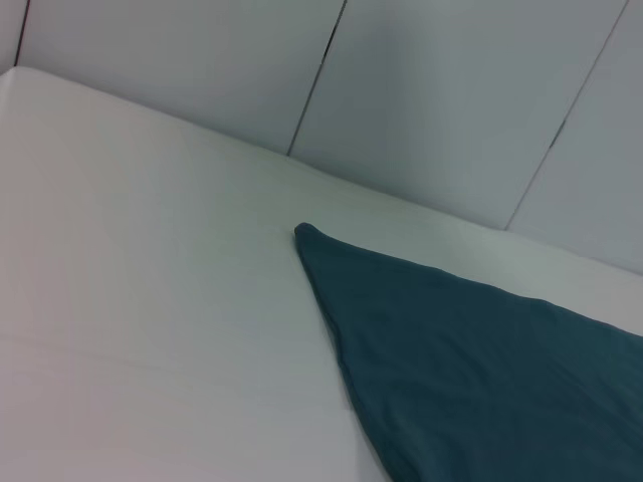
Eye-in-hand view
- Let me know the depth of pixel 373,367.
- ~451 millimeters
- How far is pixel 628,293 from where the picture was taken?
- ~977 millimeters
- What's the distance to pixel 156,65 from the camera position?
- ~855 millimeters
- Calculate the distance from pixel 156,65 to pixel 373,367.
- ~589 millimeters
